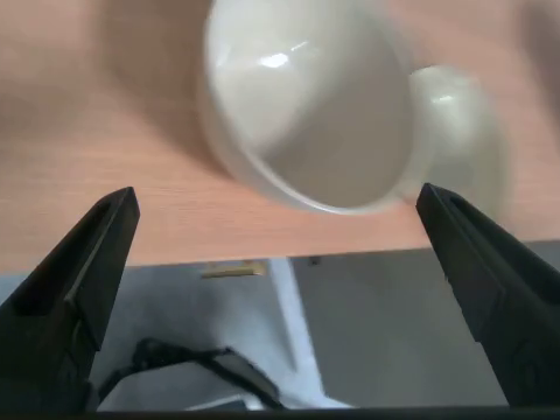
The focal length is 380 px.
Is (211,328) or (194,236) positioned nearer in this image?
(194,236)

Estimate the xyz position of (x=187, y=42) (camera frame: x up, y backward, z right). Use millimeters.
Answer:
(102, -229, -57)

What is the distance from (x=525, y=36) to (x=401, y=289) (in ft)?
1.46

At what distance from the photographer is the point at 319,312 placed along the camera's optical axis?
96.6cm

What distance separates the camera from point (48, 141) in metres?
0.17

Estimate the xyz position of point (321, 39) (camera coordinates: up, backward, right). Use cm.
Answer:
(10.6, -24.0, 2.5)

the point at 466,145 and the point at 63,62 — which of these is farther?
the point at 466,145

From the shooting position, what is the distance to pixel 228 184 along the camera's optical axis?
22.3 cm

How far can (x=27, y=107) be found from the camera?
0.17m

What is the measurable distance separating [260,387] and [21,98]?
0.77m

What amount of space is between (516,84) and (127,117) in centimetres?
47.0

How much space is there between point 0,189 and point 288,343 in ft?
3.58

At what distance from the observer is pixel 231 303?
1054mm

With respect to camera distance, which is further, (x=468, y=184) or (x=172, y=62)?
(x=468, y=184)

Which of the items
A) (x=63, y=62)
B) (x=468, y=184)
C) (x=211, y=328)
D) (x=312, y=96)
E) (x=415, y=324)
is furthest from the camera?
(x=211, y=328)

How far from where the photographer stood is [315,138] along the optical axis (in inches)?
10.07

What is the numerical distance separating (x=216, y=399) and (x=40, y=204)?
27.41 inches

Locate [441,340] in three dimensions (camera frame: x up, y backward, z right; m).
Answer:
(-0.229, -0.686, 0.283)

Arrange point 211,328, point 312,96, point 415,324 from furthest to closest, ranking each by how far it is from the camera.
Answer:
point 211,328 > point 415,324 > point 312,96

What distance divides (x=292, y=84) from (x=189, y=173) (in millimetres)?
96

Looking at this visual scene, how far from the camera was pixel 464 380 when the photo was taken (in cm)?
66.1

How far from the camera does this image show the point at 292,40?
23.9 centimetres

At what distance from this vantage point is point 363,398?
2.896 ft
